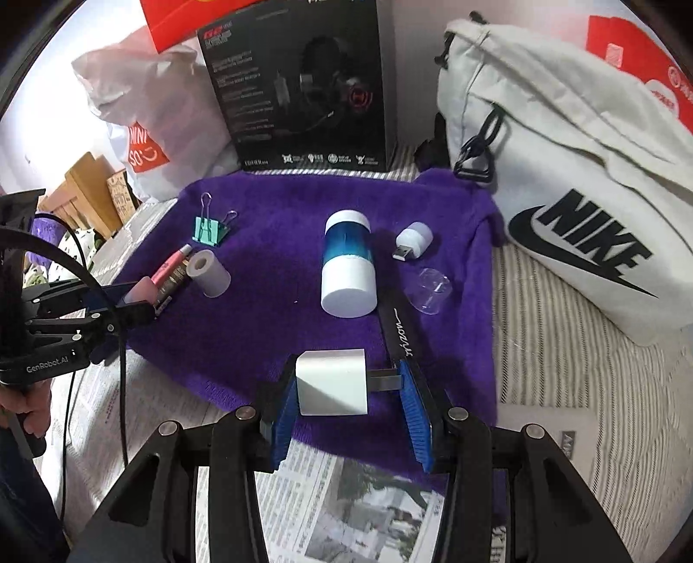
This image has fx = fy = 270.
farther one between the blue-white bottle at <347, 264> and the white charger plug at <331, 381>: The blue-white bottle.
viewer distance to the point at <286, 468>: 13.4 cm.
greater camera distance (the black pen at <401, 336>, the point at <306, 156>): The point at <306, 156>.
